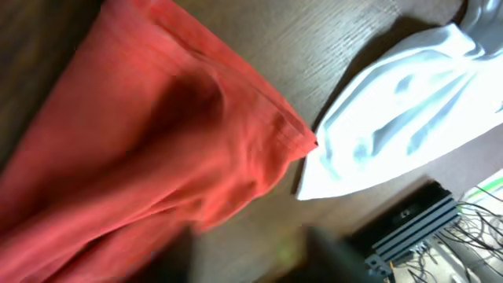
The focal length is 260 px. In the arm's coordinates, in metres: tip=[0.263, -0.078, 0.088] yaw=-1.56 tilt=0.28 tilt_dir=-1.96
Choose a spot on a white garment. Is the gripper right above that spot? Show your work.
White garment: pixel (401, 118)
Going straight down, the gripper lands at: (220, 143)
Gap right in the image ≈ 0.152 m
Gap up in the image ≈ -0.012 m (measured in the arm's xy plane; from this camera angle, the point appears above the landing spot)
Image right, in the arm's axes = (cos(yaw), sin(yaw)) = (cos(-1.56), sin(-1.56)) = (0.011, -1.000)
Image up, in the arm's axes = (-sin(yaw), cos(yaw)) = (1.000, 0.011)
Move = gap right × image right + gap up × image up = 0.152 × (0.011, -1.000) + (-0.012) × (1.000, 0.011) = (-0.010, -0.152) m
Target = tip + move = (0.263, -0.078) + (-0.010, -0.152) = (0.253, -0.230) m
Length of the move = √((-0.010)² + (-0.152)²) = 0.152 m
Lined up (within 0.02 m)? 0.152 ≥ 0.02, so no
